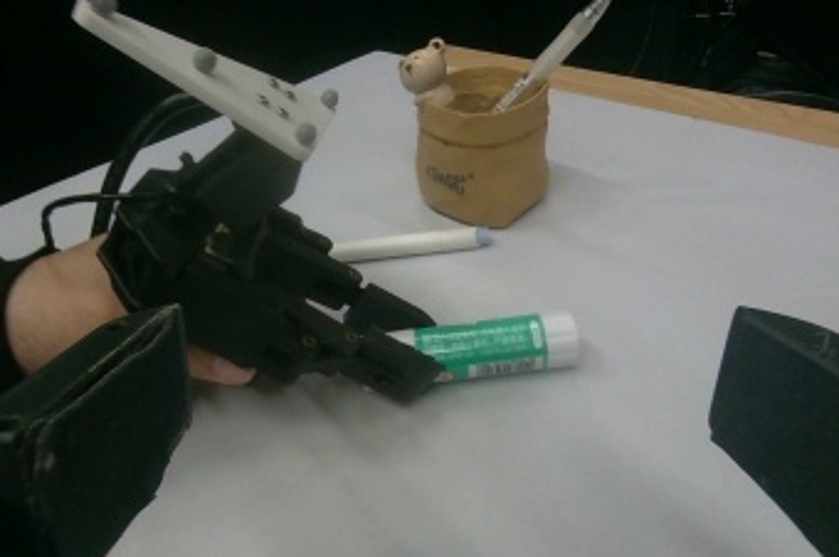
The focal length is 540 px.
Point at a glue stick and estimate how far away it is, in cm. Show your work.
Location: (492, 348)
Opposite edges: (431, 355), (578, 337)
Apparent span = √((578 − 431)² + (355 − 337)²) = 148 px
Real span ≈ 6.5 cm
Depth = focal length × real span ÷ apparent span = 540 × 6.5 ÷ 148 = 23.7 cm
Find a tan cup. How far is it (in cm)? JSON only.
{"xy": [479, 146], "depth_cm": 29.8}
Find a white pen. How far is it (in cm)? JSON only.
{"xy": [573, 33], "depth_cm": 28.2}
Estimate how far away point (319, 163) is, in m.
0.444
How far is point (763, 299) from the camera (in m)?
0.256
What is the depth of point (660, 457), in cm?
20.5
